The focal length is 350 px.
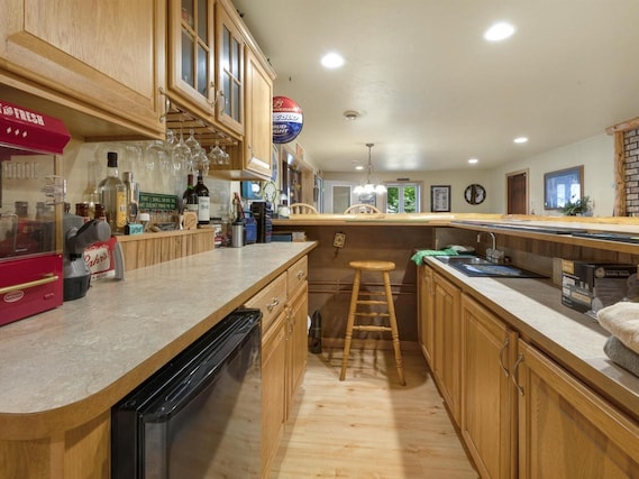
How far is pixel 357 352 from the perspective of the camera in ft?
9.70

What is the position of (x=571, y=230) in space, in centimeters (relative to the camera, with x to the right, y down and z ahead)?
(82, -3, 114)

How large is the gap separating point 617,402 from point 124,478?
853mm

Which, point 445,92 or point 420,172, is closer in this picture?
point 445,92

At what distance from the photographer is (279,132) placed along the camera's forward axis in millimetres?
2743

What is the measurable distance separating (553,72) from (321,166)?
20.4 feet

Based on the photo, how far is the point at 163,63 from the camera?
1255 millimetres

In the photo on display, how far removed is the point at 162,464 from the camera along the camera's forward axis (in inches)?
21.1

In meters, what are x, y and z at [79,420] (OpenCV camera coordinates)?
(-0.28, 0.21, 0.41)

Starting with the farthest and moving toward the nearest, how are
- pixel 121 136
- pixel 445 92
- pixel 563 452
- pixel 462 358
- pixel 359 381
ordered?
pixel 445 92 → pixel 359 381 → pixel 462 358 → pixel 121 136 → pixel 563 452

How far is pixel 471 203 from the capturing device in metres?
9.80

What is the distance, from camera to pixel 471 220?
2.52m

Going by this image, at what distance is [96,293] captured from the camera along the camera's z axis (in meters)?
0.98

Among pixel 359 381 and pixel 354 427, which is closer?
pixel 354 427

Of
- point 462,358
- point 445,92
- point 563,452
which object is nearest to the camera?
point 563,452

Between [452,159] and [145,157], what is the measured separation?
760 cm

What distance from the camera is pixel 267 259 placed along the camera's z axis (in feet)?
5.46

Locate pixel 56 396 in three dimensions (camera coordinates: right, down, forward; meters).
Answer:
(-0.31, 0.19, 0.42)

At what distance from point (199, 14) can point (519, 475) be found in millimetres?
2102

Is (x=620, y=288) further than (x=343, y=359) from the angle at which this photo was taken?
No

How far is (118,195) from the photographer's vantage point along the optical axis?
134 cm

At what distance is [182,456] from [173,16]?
141cm

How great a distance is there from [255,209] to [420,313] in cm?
153
